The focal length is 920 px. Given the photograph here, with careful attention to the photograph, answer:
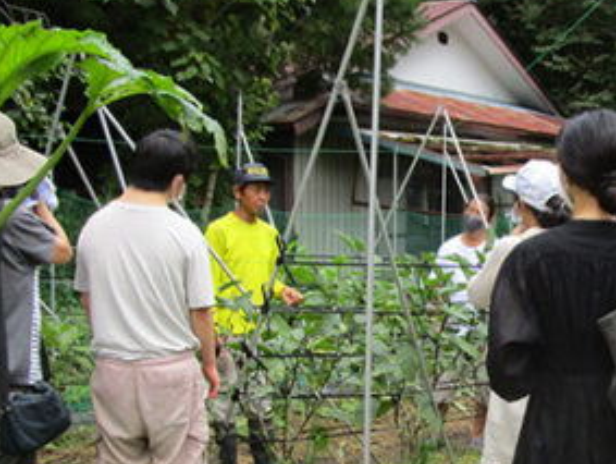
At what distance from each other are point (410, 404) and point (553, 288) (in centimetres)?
294

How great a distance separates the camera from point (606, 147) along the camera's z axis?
88.0 inches

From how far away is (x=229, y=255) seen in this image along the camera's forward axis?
16.1 feet

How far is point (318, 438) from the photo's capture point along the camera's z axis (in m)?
4.53

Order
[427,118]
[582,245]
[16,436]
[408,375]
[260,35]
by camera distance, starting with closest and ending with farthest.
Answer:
[582,245] < [16,436] < [408,375] < [260,35] < [427,118]

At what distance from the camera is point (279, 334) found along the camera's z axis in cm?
451

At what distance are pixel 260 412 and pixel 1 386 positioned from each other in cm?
157

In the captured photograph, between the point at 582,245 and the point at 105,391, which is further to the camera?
the point at 105,391

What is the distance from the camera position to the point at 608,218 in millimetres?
2266

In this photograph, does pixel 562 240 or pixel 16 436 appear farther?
pixel 16 436

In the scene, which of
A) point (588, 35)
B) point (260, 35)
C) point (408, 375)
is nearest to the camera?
point (408, 375)

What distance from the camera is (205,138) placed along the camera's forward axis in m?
12.3

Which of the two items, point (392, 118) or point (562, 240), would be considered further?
point (392, 118)

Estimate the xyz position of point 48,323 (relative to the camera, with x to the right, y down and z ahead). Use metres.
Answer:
(-1.43, 0.53, 5.54)

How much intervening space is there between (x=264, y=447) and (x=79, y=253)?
1.70m

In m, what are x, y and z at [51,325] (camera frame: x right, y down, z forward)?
(-1.40, 0.54, 5.46)

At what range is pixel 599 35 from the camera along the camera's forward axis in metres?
20.4

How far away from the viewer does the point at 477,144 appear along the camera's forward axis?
13.5 m

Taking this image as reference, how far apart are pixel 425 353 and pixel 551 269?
261 centimetres

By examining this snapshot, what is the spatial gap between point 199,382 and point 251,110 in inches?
293

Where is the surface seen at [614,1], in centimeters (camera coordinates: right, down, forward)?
(661, -499, 1954)

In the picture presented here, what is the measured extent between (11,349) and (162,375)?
1.57 feet

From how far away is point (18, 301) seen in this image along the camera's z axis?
329 centimetres
